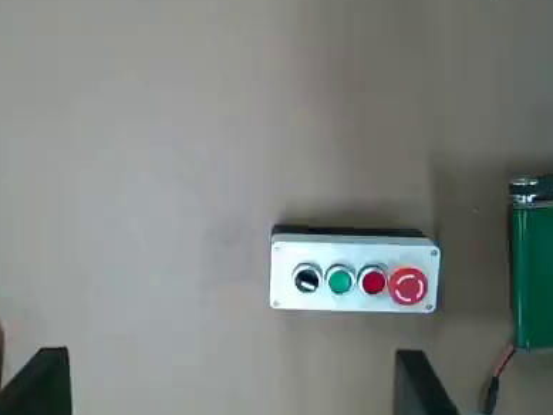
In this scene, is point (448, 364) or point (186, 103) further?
point (448, 364)

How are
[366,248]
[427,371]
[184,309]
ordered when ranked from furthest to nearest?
[184,309] → [366,248] → [427,371]

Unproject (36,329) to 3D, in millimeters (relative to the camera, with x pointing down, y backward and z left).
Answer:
(140, -636, 277)

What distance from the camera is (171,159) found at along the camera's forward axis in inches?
23.65

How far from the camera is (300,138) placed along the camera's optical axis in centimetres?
60.0

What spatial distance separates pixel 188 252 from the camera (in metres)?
0.622

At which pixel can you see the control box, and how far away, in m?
(356,273), 0.559 m

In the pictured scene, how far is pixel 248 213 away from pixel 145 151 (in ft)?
0.432

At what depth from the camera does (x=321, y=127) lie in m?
0.599

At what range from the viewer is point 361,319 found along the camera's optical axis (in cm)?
64.5

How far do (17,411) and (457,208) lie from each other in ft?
1.868

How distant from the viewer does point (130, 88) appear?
0.584 m

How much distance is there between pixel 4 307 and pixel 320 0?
0.492 m

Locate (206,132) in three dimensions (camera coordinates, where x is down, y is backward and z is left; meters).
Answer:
(-0.081, -0.596, 0.076)

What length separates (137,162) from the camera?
600 millimetres

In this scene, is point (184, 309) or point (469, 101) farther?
point (184, 309)

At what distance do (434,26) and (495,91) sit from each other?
98 mm

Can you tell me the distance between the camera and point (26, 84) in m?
0.579
